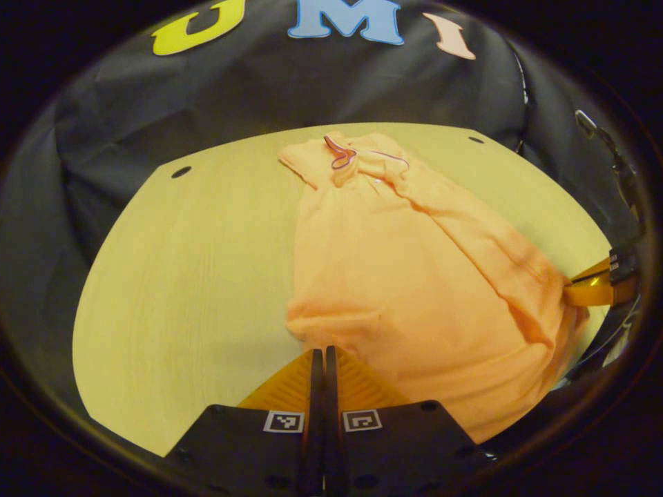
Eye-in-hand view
Based on this photo, what's the distance between the point at <318, 277> and the point at <204, 364>, in cm? Tell me briefly.
About 14.9 cm.

Guess how far the point at <318, 277> is from the lens. In cm, please. Tell me briefly.
Depth: 21.3 cm.

As seen in the photo, which lies farther from the camera: the point at <146, 317> or the point at <481, 217>? Answer in a sentence.
The point at <481, 217> sits farther back.

Which of the point at <204, 364> and the point at <366, 112> is at the greater distance from the camera? Answer in a sentence.
I'd go with the point at <366, 112>.

Need depth of the point at <372, 412> from the camera. In cm, please. Answer in a sentence.
Its depth is about 6.2 cm.

Under 30 cm from the camera, the point at <233, 185>?
no

What is the direct line distance between the point at <481, 217> and the point at <366, 112>, in cm? Tell me briefly.
Roughly 53.8 cm.

Please estimate how far the point at <146, 317> lies from the point at <372, 412>. In cm, please. Answer in a sentence.
That's roughly 26.3 cm.

